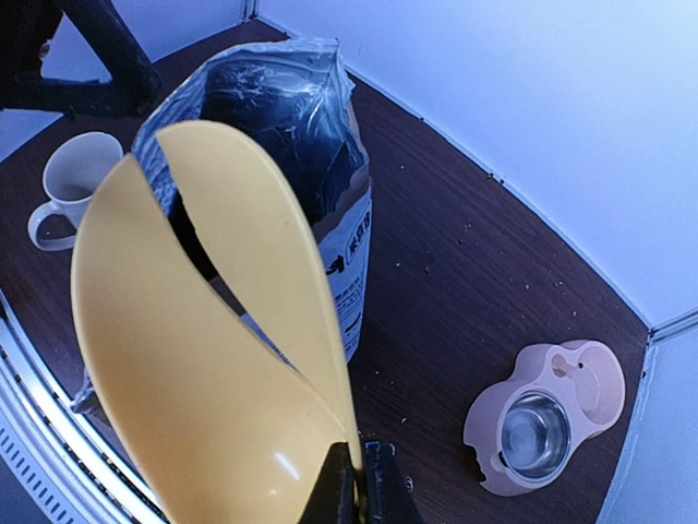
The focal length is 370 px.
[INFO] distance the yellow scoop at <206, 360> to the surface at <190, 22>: 810 mm.
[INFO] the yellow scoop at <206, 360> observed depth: 83 mm.
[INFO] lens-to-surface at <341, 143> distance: 189 mm.
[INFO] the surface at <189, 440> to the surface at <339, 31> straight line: 761 mm.
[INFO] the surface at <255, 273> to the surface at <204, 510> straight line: 71 mm.
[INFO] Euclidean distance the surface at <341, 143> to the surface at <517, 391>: 373 mm.
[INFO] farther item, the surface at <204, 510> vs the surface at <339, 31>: The surface at <339, 31>.
